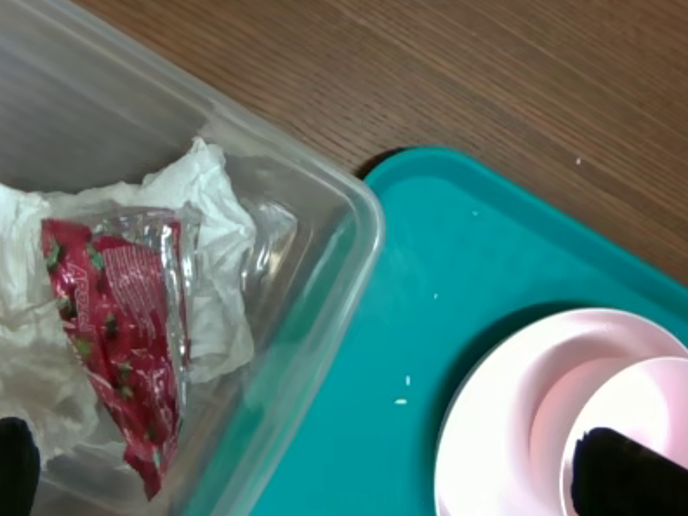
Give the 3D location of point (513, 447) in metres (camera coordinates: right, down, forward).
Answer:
(0.100, 0.112, 0.342)

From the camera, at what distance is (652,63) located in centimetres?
36.0

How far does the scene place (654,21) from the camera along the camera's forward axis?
359mm

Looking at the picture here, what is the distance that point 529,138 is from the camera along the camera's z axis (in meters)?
0.34

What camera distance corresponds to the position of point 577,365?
0.33 meters

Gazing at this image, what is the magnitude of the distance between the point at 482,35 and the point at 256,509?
29.8cm

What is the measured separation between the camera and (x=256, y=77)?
300 mm

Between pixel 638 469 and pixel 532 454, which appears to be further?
pixel 532 454

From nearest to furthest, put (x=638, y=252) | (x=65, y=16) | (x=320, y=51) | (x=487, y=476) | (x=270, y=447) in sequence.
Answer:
(x=270, y=447) → (x=65, y=16) → (x=320, y=51) → (x=487, y=476) → (x=638, y=252)

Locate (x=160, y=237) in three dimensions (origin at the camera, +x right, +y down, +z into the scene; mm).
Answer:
(-80, -9, 242)

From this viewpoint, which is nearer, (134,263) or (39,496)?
(134,263)

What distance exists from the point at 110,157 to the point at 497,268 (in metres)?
0.22

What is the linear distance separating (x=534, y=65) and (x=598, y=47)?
0.148 feet

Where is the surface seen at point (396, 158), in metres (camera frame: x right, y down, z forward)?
(0.028, -0.054, 0.308)

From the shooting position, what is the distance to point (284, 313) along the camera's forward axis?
0.30 m

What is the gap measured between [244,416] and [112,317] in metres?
0.09

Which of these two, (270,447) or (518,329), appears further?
(518,329)

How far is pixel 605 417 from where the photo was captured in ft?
1.16

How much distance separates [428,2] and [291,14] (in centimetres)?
8.0

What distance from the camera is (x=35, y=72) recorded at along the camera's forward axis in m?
0.27

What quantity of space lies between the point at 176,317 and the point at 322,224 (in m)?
0.09

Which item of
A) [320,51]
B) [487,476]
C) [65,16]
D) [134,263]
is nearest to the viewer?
[134,263]

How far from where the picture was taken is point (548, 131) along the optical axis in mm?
344
